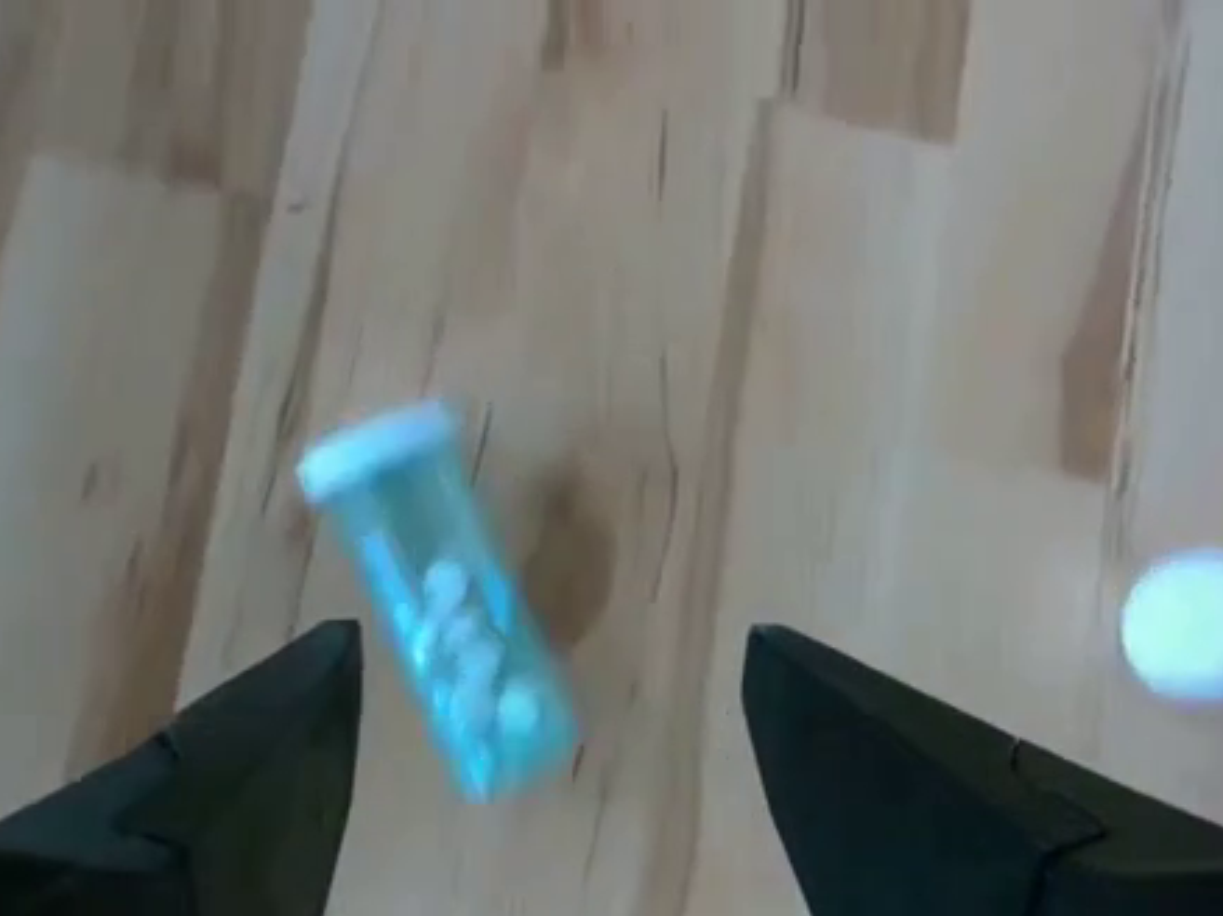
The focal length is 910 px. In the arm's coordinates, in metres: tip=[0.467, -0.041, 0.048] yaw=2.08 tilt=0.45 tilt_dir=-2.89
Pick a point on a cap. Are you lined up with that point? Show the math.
Cap: pixel (1199, 610)
Spot straight below the gripper: (512, 641)
Gap right in the picture ≈ 0.131 m
Gap up in the picture ≈ 0.005 m
Picture right, in the arm's axes = (cos(yaw), sin(yaw)) = (cos(2.08), sin(2.08)) = (-0.487, 0.873)
Picture up, in the arm's axes = (-sin(yaw), cos(yaw)) = (-0.873, -0.487)
Move = gap right * picture right + gap up * picture up = 0.131 * (-0.487, 0.873) + 0.005 * (-0.873, -0.487) = (-0.068, 0.112) m
New position = tip + move = (0.467, -0.041) + (-0.068, 0.112) = (0.399, 0.071) m
Distance to move = sqrt((-0.068)^2 + 0.112^2) = 0.131 m
Lined up (within 0.02 m)? 0.131 >= 0.02, so no
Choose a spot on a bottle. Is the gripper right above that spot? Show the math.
Bottle: pixel (381, 473)
Spot straight below the gripper: (512, 641)
Gap right in the picture ≈ -0.023 m
Gap up in the picture ≈ 0.028 m
Picture right, in the arm's axes = (cos(yaw), sin(yaw)) = (cos(2.08), sin(2.08)) = (-0.487, 0.873)
Picture up, in the arm's axes = (-sin(yaw), cos(yaw)) = (-0.873, -0.487)
Move = gap right * picture right + gap up * picture up = -0.023 * (-0.487, 0.873) + 0.028 * (-0.873, -0.487) = (-0.013, -0.034) m
New position = tip + move = (0.467, -0.041) + (-0.013, -0.034) = (0.454, -0.075) m
Distance to move = sqrt((-0.013)^2 + (-0.034)^2) = 0.036 m
Lined up (within 0.02 m)? 0.036 >= 0.02, so no
